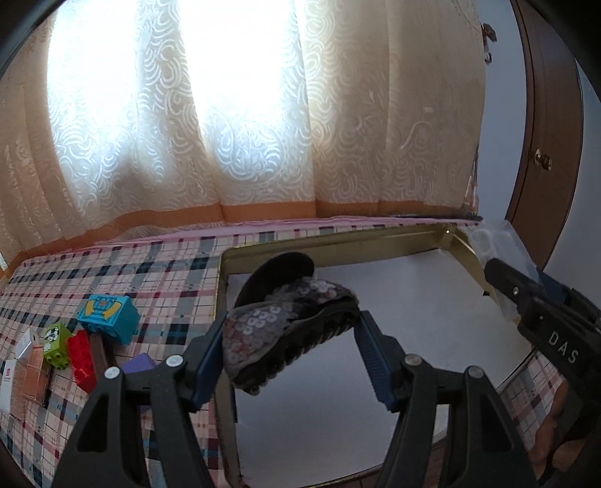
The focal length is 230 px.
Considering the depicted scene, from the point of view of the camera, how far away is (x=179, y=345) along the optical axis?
178mm

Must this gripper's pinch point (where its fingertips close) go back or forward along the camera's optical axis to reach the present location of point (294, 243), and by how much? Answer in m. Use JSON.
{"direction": "forward", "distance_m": 0.092}

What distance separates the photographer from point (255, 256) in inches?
8.63

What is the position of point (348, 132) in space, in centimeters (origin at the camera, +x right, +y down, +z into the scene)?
(7.4, -17.1, 27.6)

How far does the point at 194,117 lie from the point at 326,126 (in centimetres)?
17.6

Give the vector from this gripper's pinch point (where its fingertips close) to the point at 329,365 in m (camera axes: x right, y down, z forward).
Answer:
(0.027, 0.048, 0.030)

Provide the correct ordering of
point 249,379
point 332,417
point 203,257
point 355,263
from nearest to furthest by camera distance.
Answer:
point 249,379 < point 332,417 < point 355,263 < point 203,257

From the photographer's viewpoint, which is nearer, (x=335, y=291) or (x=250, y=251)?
(x=335, y=291)

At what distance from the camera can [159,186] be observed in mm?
287

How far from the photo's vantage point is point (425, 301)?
0.673 ft

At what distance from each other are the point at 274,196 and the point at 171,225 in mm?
171

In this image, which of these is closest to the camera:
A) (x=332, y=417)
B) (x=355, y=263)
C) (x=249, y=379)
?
(x=249, y=379)

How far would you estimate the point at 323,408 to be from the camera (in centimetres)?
13.3

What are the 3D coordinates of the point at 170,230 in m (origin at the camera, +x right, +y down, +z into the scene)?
(-0.198, -0.043, 0.327)

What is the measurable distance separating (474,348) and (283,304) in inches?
7.45

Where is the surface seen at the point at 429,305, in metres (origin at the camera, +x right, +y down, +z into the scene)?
(0.136, 0.049, 0.200)

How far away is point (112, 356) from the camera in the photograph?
0.511 ft

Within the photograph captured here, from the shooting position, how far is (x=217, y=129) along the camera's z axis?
0.252 meters

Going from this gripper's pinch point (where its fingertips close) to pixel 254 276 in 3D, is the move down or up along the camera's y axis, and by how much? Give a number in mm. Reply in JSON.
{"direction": "up", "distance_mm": 26}

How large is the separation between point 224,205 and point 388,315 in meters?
0.271

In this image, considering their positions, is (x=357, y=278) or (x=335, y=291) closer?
(x=335, y=291)

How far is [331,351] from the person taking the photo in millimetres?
170

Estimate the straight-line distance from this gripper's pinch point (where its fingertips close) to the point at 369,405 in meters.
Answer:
0.087

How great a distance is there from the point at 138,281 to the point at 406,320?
1.008ft

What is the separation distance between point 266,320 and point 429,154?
0.360m

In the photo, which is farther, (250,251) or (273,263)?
(250,251)

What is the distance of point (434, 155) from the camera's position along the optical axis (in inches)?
11.72
